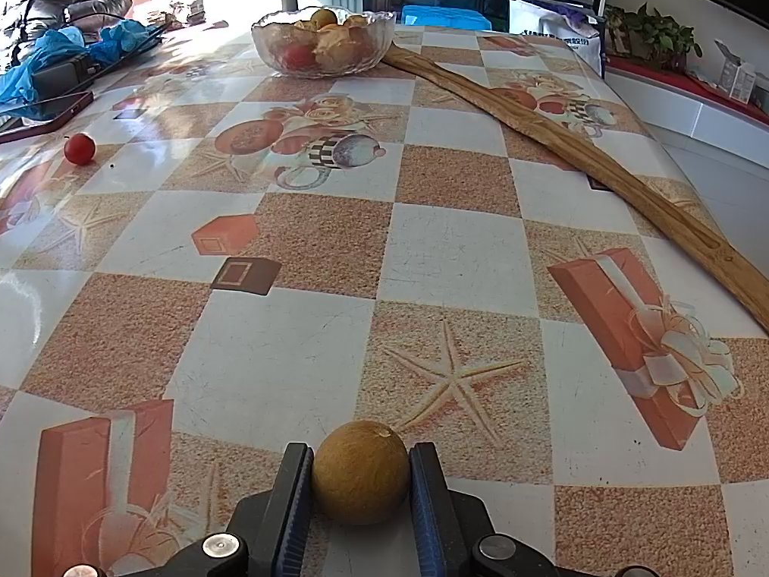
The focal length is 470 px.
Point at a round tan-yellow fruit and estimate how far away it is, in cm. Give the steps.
Location: (362, 475)
Endpoints: (360, 420), (360, 524)
Apparent size = 524 - 420 = 104 px
Physical size ~ 2.5 cm
Depth = focal length * physical size / apparent size = 470 * 2.5 / 104 = 11.3 cm
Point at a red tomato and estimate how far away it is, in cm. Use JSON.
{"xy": [80, 149], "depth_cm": 24.9}
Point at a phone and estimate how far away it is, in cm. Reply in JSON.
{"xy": [13, 122], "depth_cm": 33.5}
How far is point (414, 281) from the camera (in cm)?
17.9
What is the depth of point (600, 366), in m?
0.151
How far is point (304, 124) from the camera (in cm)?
27.8
